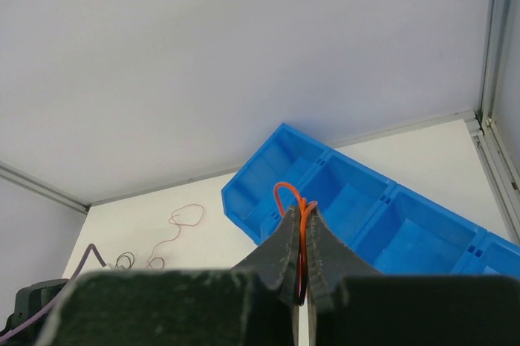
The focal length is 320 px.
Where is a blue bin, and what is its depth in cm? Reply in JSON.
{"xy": [416, 239], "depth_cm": 59.0}
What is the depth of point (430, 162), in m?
0.67
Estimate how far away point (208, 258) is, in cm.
74.3
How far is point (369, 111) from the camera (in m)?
0.72
